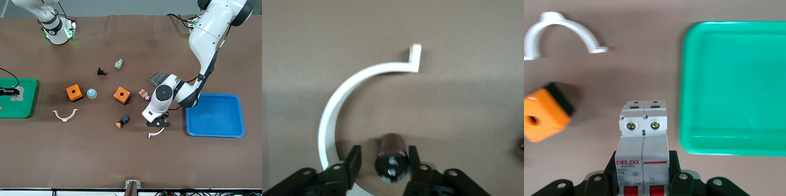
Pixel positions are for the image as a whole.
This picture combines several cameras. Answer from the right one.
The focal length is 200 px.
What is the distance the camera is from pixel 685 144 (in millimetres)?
401

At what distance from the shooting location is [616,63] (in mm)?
353

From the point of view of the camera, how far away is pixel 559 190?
105 mm

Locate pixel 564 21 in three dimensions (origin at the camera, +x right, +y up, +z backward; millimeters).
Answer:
(-147, 124, -311)

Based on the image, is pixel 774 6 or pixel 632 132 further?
pixel 774 6

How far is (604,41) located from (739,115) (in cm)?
29.5

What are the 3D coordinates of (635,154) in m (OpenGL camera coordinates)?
(-0.013, -0.038, -0.134)

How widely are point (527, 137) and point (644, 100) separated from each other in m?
0.293

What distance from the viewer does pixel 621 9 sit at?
309 millimetres

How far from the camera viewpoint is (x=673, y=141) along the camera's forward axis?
0.433m

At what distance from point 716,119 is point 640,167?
0.298 metres

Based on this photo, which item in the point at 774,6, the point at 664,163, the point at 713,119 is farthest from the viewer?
the point at 713,119

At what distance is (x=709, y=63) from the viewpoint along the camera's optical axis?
0.343 m

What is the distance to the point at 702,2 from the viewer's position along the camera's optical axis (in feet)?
0.974

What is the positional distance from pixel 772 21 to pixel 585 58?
0.320 meters

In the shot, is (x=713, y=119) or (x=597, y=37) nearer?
(x=597, y=37)

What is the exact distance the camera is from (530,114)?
0.339 m
